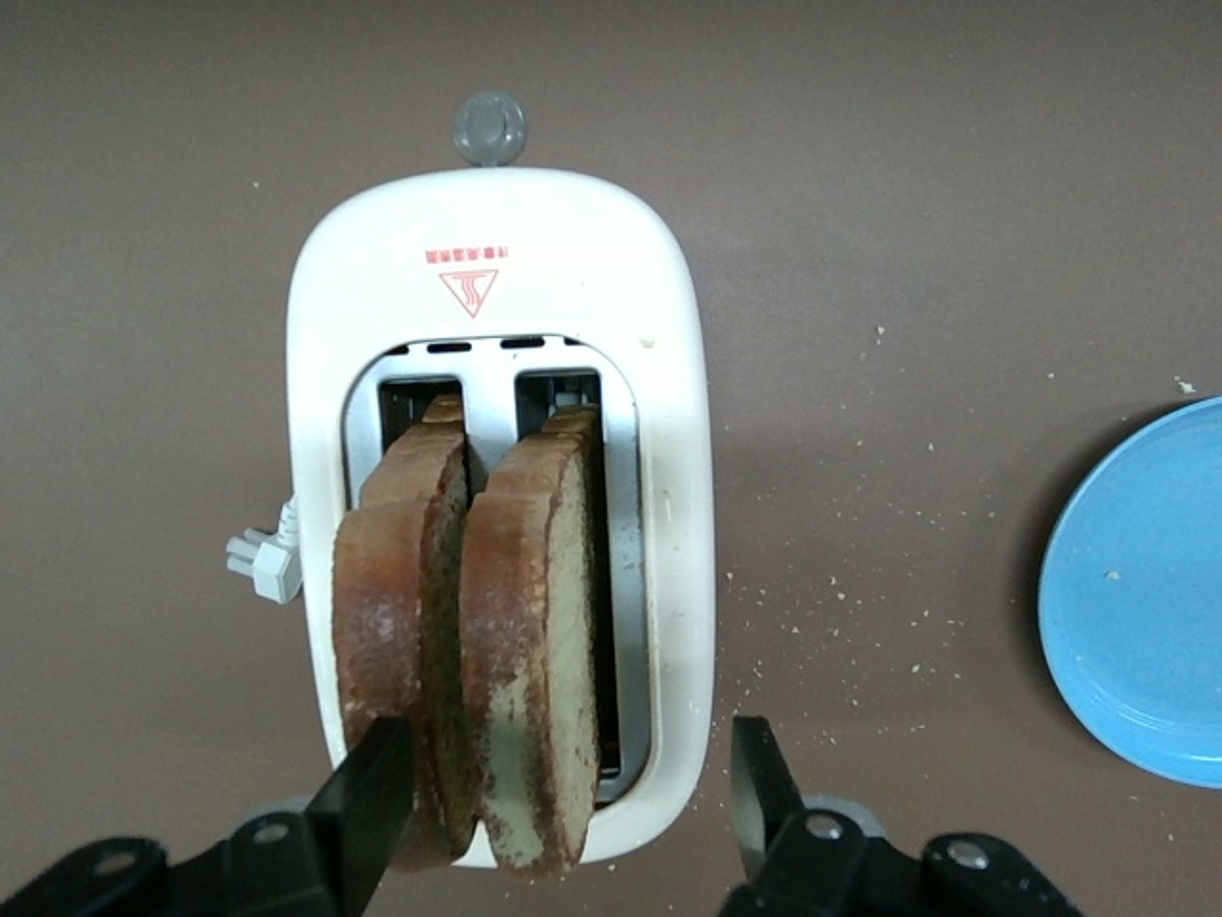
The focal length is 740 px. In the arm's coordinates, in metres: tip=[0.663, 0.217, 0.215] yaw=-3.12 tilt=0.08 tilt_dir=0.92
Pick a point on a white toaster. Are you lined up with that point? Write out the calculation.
White toaster: at (659, 383)
Where the gripper would land: (574, 731)
Offset right in the picture: about 0.021 m
Offset up in the picture: about 0.078 m
Picture right, in the arm's axes = (cos(yaw), sin(yaw)) = (cos(-3.12), sin(-3.12)) = (-1.000, -0.022)
Picture up, in the arm's axes = (-sin(yaw), cos(yaw)) = (0.022, -1.000)
Move = offset right * picture right + offset up * picture up = 0.021 * (-1.000, -0.022) + 0.078 * (0.022, -1.000) = (-0.019, -0.078) m
New position = tip + move = (0.663, 0.217) + (-0.019, -0.078) = (0.644, 0.139) m
Length of the move = sqrt((-0.019)^2 + (-0.078)^2) = 0.080 m
Lined up (within 0.02 m)? 0.080 >= 0.02, so no
